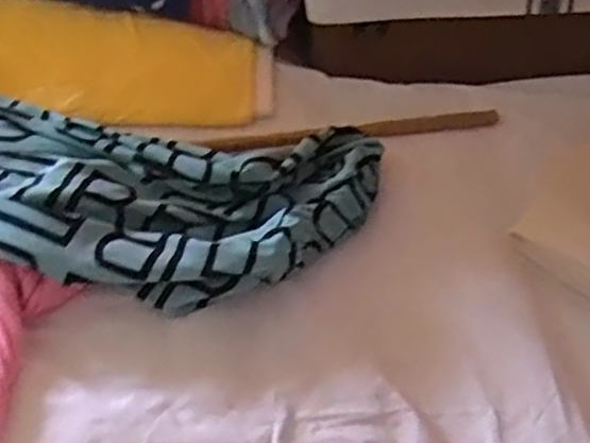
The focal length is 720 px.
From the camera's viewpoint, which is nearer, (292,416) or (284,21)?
(292,416)

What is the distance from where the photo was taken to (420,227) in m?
0.685

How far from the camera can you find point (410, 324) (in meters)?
0.640

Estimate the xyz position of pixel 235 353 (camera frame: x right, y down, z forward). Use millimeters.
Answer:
(-52, 114, 628)

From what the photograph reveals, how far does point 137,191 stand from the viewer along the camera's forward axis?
657mm

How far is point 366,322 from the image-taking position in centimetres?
64.3

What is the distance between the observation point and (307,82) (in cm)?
79.7

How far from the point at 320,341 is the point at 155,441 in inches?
6.55

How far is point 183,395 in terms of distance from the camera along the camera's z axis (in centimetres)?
58.3

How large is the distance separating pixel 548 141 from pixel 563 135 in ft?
0.071

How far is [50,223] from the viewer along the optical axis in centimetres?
59.0

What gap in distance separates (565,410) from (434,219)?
7.81 inches

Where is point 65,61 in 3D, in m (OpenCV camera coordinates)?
(-0.256, -0.179, 0.783)

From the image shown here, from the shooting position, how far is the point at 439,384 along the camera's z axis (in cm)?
61.3

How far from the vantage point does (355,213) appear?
2.179 feet

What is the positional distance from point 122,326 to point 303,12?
0.397m

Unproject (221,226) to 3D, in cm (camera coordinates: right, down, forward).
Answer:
(-6.8, 0.5, 66.0)

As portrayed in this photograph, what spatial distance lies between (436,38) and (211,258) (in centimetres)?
38.2

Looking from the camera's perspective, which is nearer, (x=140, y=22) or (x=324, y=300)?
(x=324, y=300)

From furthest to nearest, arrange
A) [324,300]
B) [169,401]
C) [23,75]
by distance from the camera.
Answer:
[23,75] > [324,300] > [169,401]

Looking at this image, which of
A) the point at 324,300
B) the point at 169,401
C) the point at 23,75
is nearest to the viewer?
the point at 169,401

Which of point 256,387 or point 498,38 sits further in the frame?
point 498,38

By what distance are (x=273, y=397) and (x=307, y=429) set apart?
3.8 cm
